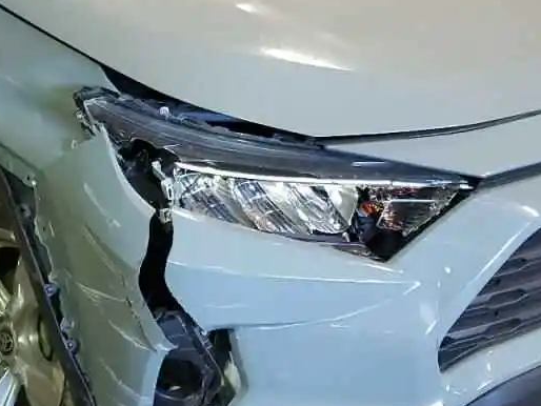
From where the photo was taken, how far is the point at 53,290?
178 cm

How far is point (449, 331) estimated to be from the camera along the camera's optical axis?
5.49ft

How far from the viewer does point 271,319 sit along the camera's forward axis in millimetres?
1573

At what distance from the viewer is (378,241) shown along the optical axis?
1658 mm

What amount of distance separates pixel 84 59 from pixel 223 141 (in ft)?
1.06

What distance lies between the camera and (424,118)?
1694 millimetres

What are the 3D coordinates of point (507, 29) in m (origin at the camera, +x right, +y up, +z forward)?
(0.44, 0.32, 1.96)

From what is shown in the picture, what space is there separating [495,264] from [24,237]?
79 centimetres

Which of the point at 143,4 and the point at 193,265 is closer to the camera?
the point at 193,265

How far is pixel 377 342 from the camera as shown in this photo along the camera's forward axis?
160 centimetres

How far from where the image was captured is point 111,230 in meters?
1.62

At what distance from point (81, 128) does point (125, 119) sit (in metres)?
0.09

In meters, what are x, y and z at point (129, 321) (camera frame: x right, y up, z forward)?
(-0.22, -0.18, 1.64)

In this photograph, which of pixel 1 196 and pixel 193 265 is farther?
pixel 1 196

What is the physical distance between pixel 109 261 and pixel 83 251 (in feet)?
0.23

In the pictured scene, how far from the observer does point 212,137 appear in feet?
5.37

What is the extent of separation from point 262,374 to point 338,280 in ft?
0.61

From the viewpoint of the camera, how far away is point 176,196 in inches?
62.5

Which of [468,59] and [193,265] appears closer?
[193,265]

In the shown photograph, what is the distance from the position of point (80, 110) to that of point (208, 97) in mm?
218

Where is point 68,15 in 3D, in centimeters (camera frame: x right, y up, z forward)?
(-36, 34, 184)
